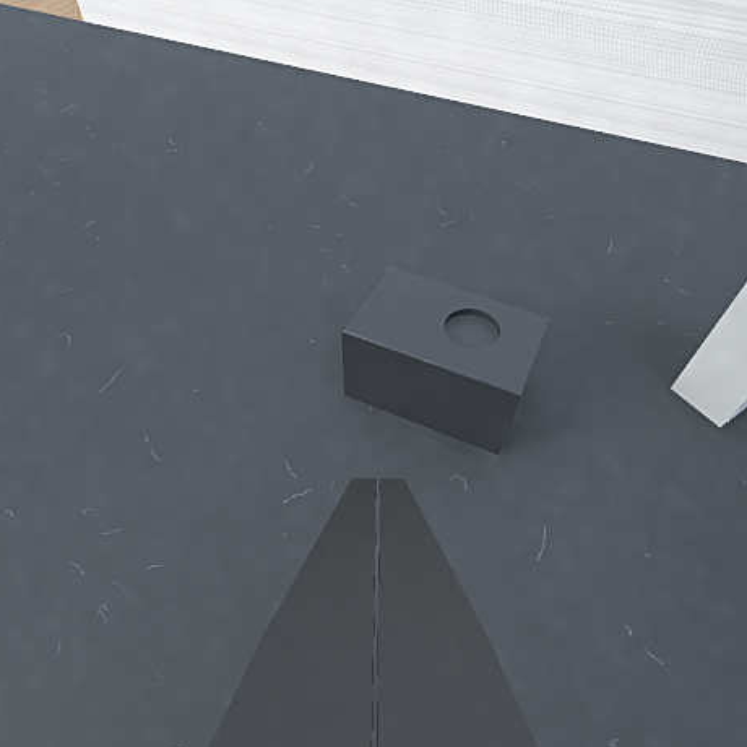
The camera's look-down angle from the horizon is 50 deg.
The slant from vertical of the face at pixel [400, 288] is 90 deg.
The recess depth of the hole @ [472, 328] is 0.3 centimeters.
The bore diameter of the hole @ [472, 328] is 2.1 centimeters.
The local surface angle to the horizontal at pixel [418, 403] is 90 deg.
